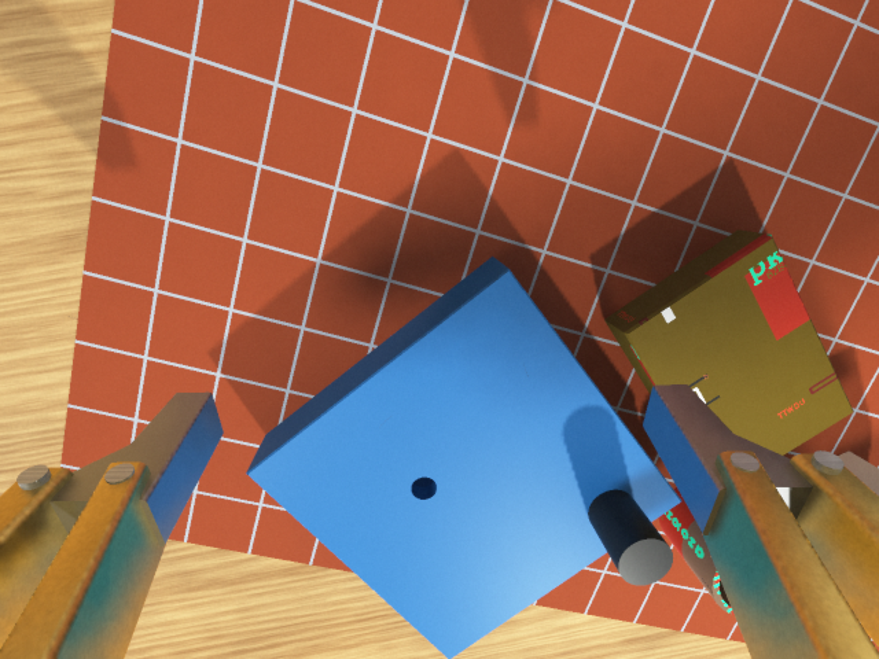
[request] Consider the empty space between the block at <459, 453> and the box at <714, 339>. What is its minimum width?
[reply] ~0.013 metres.
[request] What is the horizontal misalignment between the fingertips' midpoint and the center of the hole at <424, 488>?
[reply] ~0.038 metres.
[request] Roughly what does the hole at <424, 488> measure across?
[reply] ~0.008 metres.
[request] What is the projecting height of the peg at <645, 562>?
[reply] ~0.023 metres.
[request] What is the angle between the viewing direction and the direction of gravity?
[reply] ~17°.
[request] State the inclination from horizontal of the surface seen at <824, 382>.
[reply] ~0°.
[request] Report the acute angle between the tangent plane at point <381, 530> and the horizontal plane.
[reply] ~0°.
